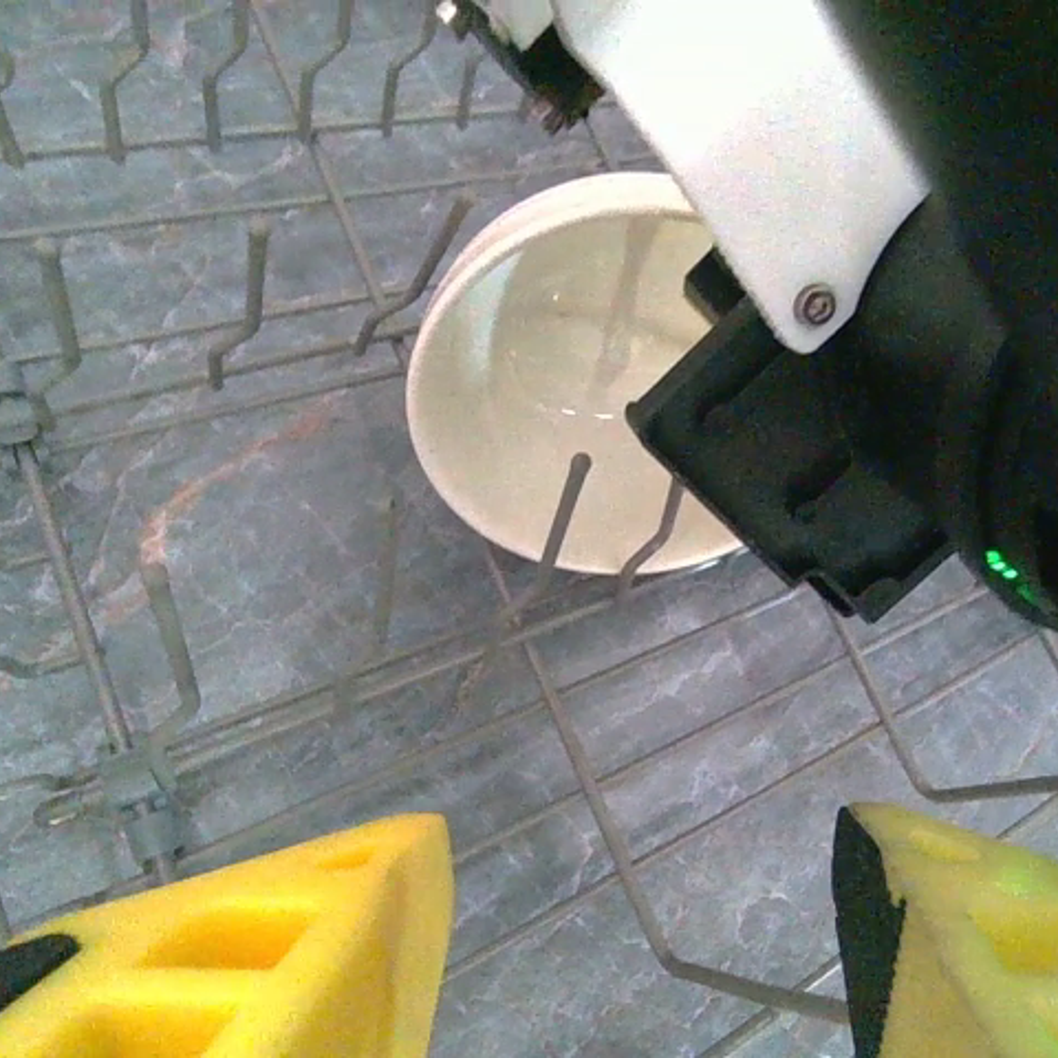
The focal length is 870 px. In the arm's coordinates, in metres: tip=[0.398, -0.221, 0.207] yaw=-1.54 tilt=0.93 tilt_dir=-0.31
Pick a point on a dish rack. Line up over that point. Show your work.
Dish rack: at (60, 380)
Going straight down, the gripper lands at: (389, 886)
Gap right in the picture ≈ -0.118 m
Gap up in the picture ≈ 0.148 m
Picture right, in the arm's axes = (cos(yaw), sin(yaw)) = (cos(-1.54), sin(-1.54)) = (0.031, -1.000)
Picture up, in the arm's axes = (-sin(yaw), cos(yaw)) = (1.000, 0.031)
Move = gap right × picture right + gap up × picture up = -0.118 × (0.031, -1.000) + 0.148 × (1.000, 0.031) = (0.144, 0.123) m
New position = tip + move = (0.398, -0.221) + (0.144, 0.123) = (0.542, -0.098) m
Length of the move = √(0.144² + 0.123²) = 0.189 m
Already lined up (within 0.02 m)? 0.189 ≥ 0.02, so no
